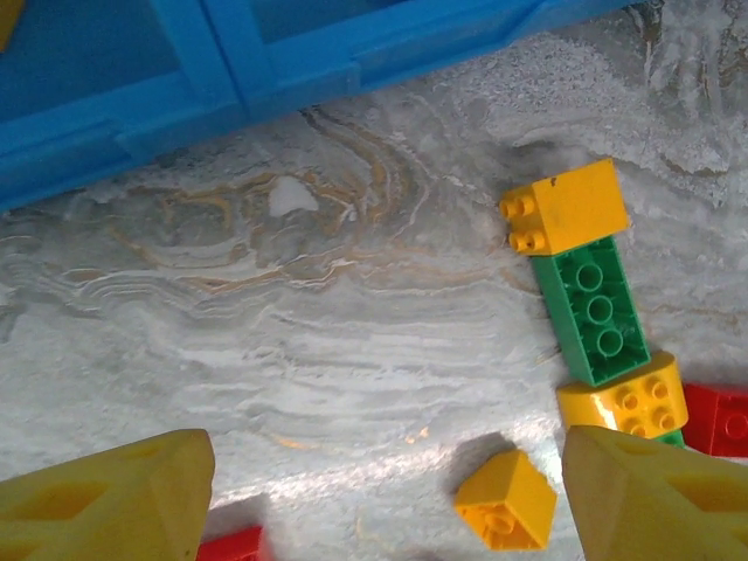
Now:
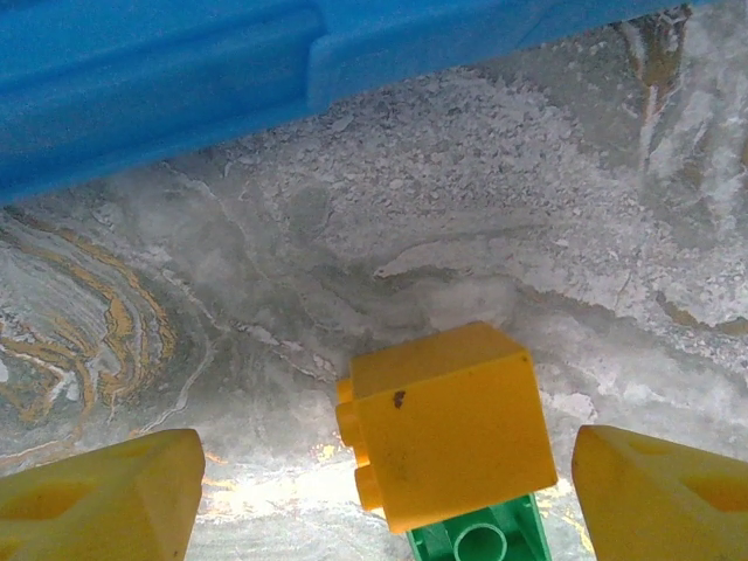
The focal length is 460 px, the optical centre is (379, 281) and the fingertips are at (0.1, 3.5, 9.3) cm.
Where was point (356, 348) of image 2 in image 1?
[504, 187]
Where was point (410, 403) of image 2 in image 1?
[559, 184]
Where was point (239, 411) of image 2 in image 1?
[443, 226]
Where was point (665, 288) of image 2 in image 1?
[665, 151]
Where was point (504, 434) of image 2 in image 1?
[601, 200]
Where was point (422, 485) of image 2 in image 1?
[566, 227]
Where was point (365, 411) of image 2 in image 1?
[537, 189]
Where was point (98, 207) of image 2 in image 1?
[367, 110]
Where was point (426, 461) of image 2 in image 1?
[567, 213]
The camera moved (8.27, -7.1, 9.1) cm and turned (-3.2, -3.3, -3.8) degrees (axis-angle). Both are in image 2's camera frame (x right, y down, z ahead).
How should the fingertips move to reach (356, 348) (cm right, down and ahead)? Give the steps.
Same point in image 1: (504, 187)
Lens distortion: small
Without the rotation = (504, 187) rotated by (3.2, 3.3, 3.8) degrees = (542, 168)
Parallax in x = 542 - 356 = 186 px
Pixels from centre = 542 - 379 = 163 px
Depth = (focal length * move right - pixels from centre * move ahead) / parallax = (460 * 8.27 - 163 * 9.1) / 186 = (3804.2 - 1483.3) / 186 = 2320.9 / 186 = 12.5 cm
Right of the camera = (x - centre x) * depth / focal length = (356 - 379) * 12.5 / 460 = -0.6 cm
Down from the camera = (y - centre y) * depth / focal length = (348 - 281) * 12.5 / 460 = 1.8 cm
From the fingertips = (right, down, depth) - fingertips = (-0.6, 1.8, 12.5) - (0.1, 3.5, 9.3) = (-0.7, -1.7, 3.2) cm
Between the fingers? no
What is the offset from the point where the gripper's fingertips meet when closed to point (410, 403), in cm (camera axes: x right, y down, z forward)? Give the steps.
Same point in image 1: (559, 184)
Lens distortion: small
Without the rotation = (559, 184) rotated by (3.2, 3.3, 3.8) degrees = (600, 168)
Parallax in y = 168 - 403 = -235 px
Pixels from centre = 168 - 281 = -113 px
Depth = (focal length * move down - pixels from centre * move ahead) / parallax = (460 * (-7.1) - (-113) * 9.1) / (-235) = (-3266 - (-1028.3)) / (-235) = -2237.7 / (-235) = 9.5 cm
Right of the camera = (x - centre x) * depth / focal length = (410 - 379) * 9.5 / 460 = 0.6 cm
Down from the camera = (y - centre y) * depth / focal length = (403 - 281) * 9.5 / 460 = 2.5 cm
From the fingertips = (right, down, depth) - fingertips = (0.6, 2.5, 9.5) - (0.1, 3.5, 9.3) = (0.5, -1.0, 0.2) cm
Between the fingers? maybe
